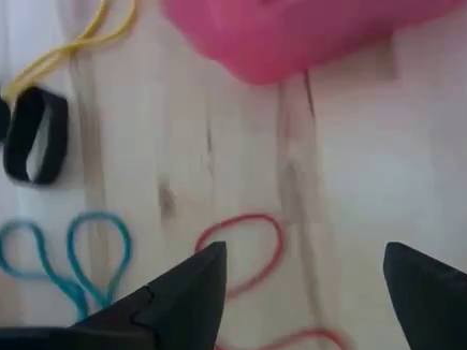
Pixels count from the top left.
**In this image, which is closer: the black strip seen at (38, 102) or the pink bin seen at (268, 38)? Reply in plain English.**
Of the pink bin seen at (268, 38) and the black strip seen at (38, 102), the one nearer the lens is the pink bin.

